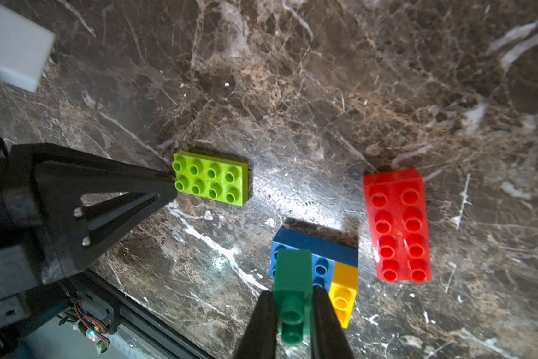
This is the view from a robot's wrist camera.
If the lime brick at (213, 178)'s image x-coordinate (increasing rightward) were mistakenly reported using the yellow brick at (343, 287)'s, would the value be too large or too small? -> too large
Does nudging the lime brick at (213, 178) on its left side, as the camera sees it, move it farther or closer, relative to the yellow brick at (343, 287)? -> closer
In standard image coordinates, where y grows downward, which of the yellow brick at (343, 287) or the lime brick at (213, 178) has the smaller y value? -> the lime brick
